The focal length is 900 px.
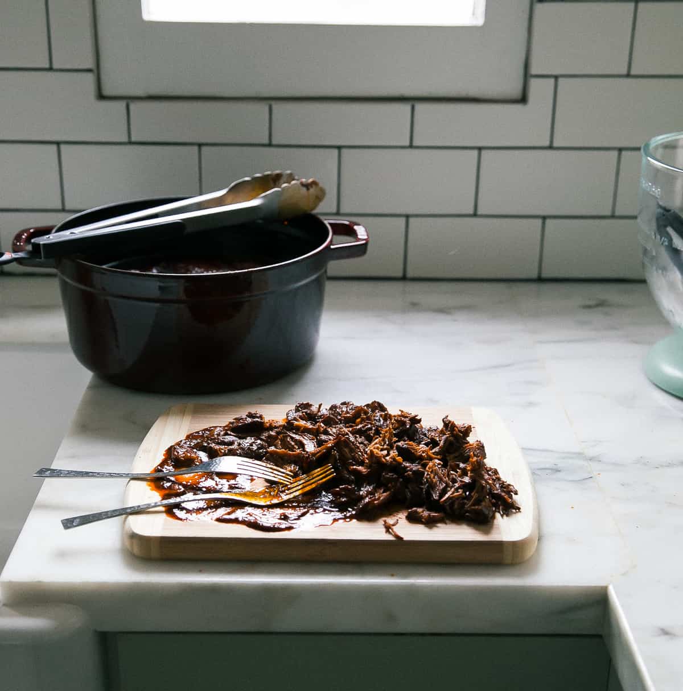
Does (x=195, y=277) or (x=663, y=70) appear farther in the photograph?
(x=663, y=70)

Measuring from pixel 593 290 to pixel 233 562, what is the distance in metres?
0.84

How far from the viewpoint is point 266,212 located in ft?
3.52

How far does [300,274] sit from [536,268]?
0.54 metres

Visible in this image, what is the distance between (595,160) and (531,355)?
36 centimetres

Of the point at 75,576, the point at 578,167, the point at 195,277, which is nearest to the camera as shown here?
the point at 75,576

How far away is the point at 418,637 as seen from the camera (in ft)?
2.57

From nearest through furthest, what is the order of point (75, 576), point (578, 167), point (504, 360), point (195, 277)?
point (75, 576) → point (195, 277) → point (504, 360) → point (578, 167)

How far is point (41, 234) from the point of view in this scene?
109 cm

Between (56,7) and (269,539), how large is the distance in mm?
882

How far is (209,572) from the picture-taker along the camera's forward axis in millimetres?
731

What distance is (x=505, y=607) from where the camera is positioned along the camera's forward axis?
729mm

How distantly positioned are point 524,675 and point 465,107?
0.82 m

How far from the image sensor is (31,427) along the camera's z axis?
1.21 meters

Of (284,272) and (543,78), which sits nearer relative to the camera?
(284,272)

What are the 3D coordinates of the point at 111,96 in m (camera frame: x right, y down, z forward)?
(-0.33, -0.36, 1.31)

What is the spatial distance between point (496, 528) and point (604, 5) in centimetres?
84

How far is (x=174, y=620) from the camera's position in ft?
2.38

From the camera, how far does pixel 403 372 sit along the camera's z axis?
1097 millimetres

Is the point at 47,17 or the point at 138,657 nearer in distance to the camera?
the point at 138,657

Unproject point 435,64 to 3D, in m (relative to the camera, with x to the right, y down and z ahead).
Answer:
(0.14, -0.41, 1.30)

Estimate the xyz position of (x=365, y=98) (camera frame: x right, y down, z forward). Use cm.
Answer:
(4, -36, 132)

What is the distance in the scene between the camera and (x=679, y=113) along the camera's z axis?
132 centimetres
